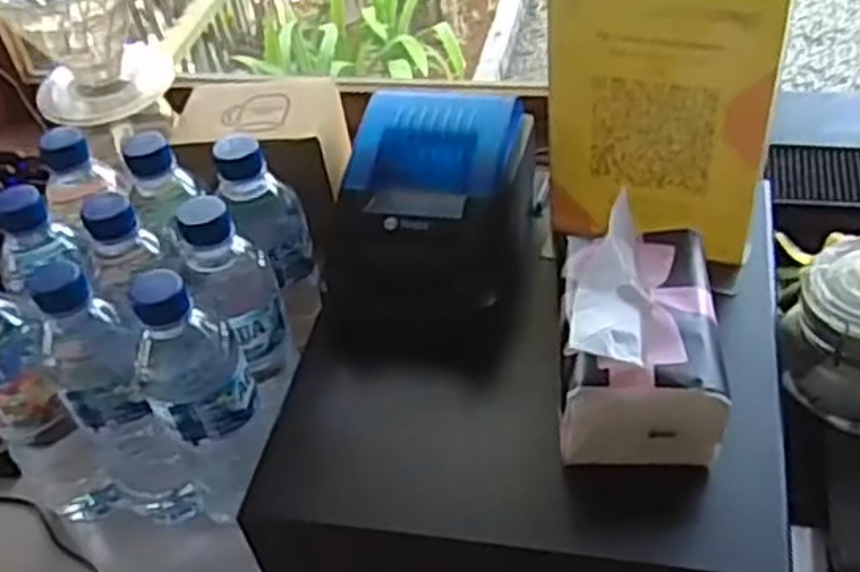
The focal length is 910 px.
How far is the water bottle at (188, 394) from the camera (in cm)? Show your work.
Edge pixels: (136, 277), (239, 510)
True size ~ 16.6 cm
Size in pixels = sqrt((239 - 136)**2 + (510 - 277)**2) = 255 px
Distance = focal length * true size / size in pixels = 910 * 16.6 / 255 = 59.2 cm
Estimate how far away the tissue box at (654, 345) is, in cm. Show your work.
Edge pixels: (622, 190), (619, 466)
True size ~ 17.1 cm
Size in pixels = sqrt((622 - 619)**2 + (466 - 190)**2) = 276 px
Distance = focal length * true size / size in pixels = 910 * 17.1 / 276 = 56.4 cm
